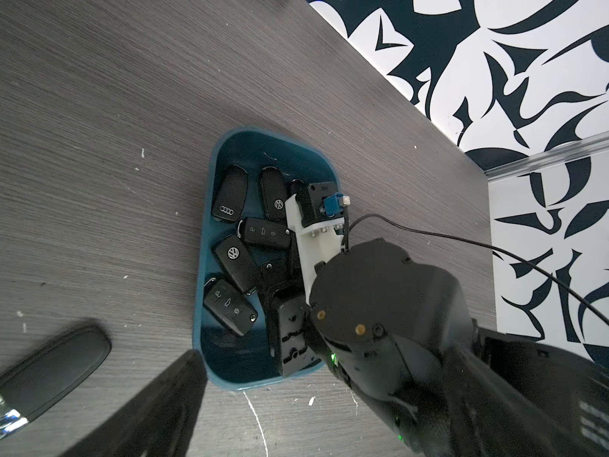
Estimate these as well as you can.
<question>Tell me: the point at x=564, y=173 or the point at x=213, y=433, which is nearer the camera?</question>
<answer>the point at x=213, y=433</answer>
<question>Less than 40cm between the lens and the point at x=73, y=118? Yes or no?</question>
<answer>yes</answer>
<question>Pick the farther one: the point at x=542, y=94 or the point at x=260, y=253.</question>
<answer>the point at x=542, y=94</answer>
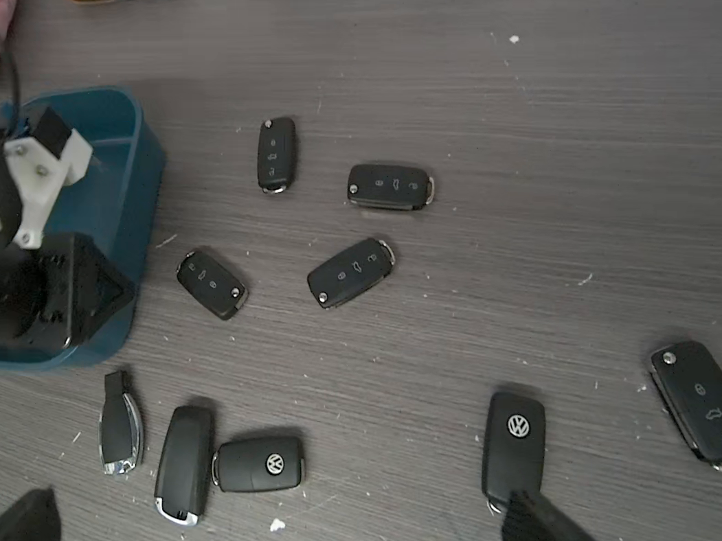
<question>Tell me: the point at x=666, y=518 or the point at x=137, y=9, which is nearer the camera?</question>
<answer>the point at x=666, y=518</answer>
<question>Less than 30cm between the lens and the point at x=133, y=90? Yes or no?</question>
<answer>no</answer>
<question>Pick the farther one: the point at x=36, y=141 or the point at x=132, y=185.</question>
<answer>the point at x=132, y=185</answer>
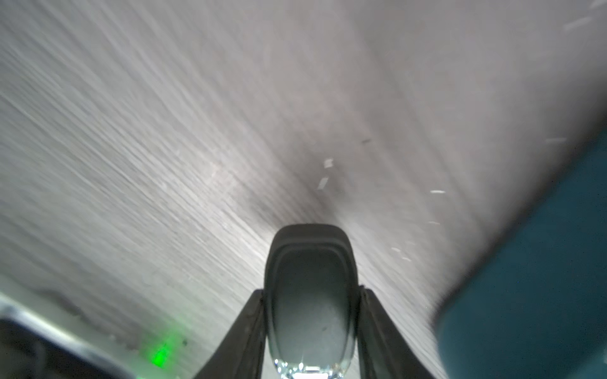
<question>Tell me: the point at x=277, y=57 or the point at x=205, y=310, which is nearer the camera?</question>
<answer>the point at x=277, y=57</answer>
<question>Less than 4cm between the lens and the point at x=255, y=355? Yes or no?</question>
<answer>no</answer>
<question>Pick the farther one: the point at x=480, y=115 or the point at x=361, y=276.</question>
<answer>the point at x=361, y=276</answer>
